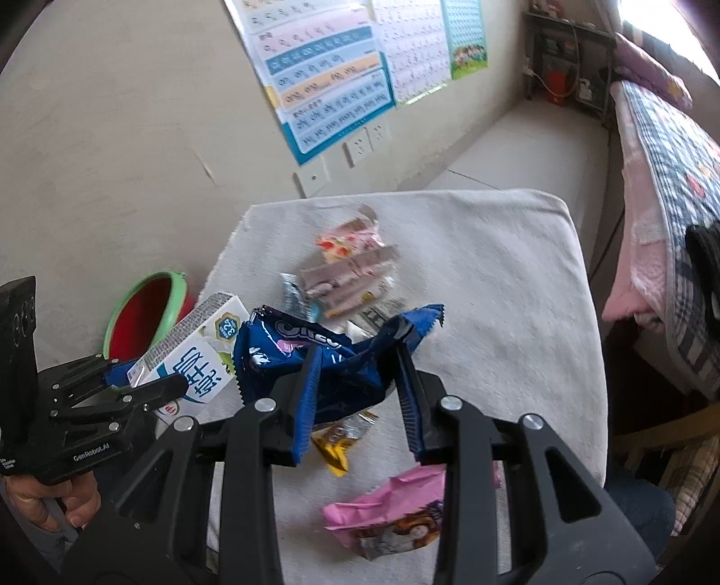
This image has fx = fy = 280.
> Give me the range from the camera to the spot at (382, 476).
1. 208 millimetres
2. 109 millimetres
1. 208 millimetres
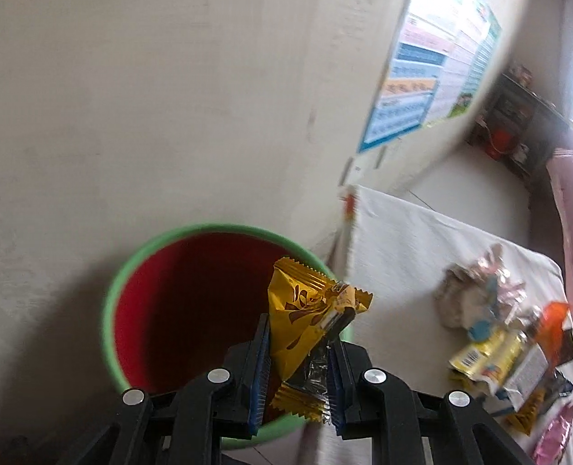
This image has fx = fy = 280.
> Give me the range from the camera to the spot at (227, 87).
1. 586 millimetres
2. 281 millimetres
2. 281 millimetres
